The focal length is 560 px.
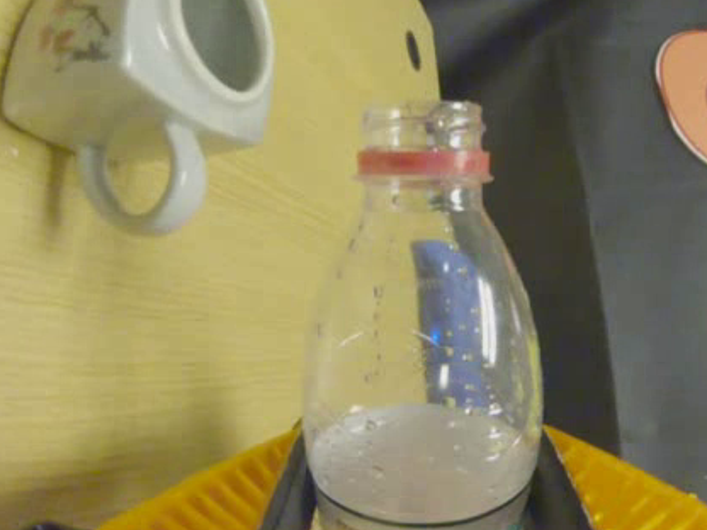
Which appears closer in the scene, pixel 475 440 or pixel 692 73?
pixel 475 440

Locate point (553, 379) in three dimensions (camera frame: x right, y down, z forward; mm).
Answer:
(227, 158, 592)

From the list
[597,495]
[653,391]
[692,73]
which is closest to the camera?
[597,495]

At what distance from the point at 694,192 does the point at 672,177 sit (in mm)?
38

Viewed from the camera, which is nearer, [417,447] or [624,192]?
[417,447]

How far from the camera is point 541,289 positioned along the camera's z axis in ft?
2.044

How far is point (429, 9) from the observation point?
81.9 centimetres

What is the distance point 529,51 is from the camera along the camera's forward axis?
726mm

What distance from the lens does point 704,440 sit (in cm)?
50.6

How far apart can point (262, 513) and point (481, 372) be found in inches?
2.28

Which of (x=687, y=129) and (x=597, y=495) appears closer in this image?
(x=597, y=495)

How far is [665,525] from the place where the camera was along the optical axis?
0.084 m

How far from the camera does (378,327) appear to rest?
0.364ft

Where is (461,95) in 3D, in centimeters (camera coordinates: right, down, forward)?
(15.5, -27.9, 74.4)

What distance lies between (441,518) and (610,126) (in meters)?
0.691

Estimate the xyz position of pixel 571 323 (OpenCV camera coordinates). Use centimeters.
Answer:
(25.3, 8.4, 60.0)

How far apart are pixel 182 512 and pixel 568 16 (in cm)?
88.4

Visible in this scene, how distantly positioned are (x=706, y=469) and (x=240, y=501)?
0.612 metres

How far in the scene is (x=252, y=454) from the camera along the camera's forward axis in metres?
0.130

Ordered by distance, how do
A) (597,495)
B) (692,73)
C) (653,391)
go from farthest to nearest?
(692,73) > (653,391) > (597,495)

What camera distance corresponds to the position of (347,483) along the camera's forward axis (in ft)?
0.369

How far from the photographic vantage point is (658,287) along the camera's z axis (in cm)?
57.6

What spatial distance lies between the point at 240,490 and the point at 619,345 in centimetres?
56.9
